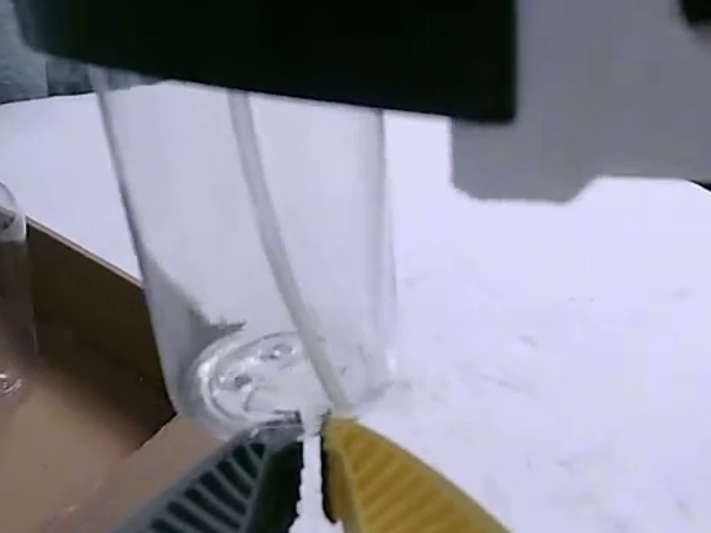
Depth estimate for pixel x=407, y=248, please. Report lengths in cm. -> Around 45.6cm.
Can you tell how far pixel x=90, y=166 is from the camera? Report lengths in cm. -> 45.7cm from the camera.
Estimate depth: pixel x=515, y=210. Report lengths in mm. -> Estimated at 529mm.
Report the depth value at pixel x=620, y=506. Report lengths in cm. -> Its depth is about 31.4cm.
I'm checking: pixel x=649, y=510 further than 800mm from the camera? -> No.
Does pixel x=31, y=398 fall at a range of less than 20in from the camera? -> Yes.
